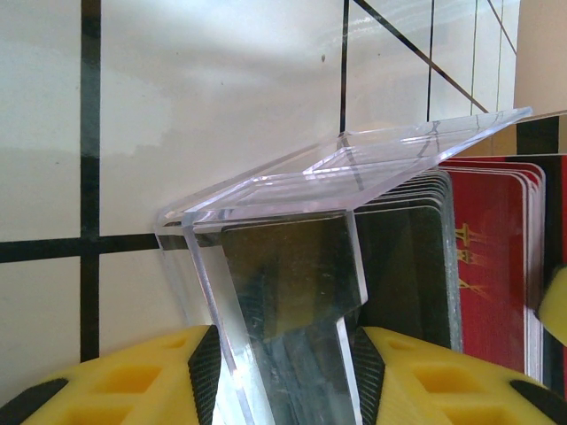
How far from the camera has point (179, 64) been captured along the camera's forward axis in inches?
3.56

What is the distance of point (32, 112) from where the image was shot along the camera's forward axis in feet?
0.221

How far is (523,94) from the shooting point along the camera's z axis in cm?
47.7

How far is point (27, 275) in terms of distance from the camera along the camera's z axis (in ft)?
0.224

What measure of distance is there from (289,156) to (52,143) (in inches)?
2.90

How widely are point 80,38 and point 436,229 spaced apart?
87mm

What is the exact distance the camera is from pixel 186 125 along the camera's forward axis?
0.093 meters

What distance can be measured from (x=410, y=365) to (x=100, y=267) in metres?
0.070

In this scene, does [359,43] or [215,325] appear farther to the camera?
[359,43]

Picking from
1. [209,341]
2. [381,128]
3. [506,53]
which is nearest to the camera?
[209,341]

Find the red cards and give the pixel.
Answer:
(493,266)

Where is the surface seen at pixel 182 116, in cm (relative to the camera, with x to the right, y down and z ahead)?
(-2.6, -2.6, 9.2)

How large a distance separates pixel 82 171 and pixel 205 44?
48 millimetres

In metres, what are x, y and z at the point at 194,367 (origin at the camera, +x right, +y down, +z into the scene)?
(-0.019, 0.033, 0.075)

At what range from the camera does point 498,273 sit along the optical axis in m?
0.081

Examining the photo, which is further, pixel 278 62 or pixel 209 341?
pixel 278 62

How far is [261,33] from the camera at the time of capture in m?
0.111

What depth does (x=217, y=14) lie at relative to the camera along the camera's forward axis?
98 millimetres
